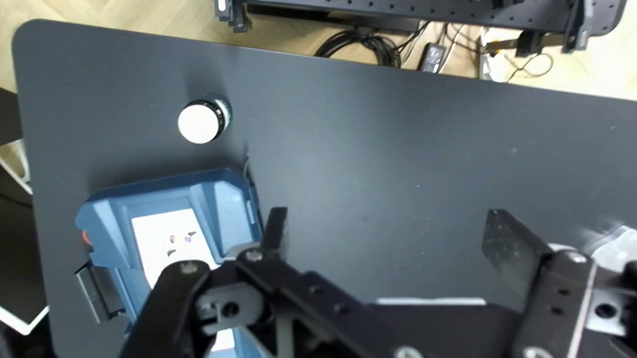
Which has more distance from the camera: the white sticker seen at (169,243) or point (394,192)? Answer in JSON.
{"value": "point (394,192)"}
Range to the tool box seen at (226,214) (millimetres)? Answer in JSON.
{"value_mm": 591}
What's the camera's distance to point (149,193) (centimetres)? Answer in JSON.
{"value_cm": 56.9}
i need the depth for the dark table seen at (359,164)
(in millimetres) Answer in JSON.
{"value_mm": 678}
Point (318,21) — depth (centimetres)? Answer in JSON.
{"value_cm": 135.3}
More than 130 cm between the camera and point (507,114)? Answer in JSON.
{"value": false}
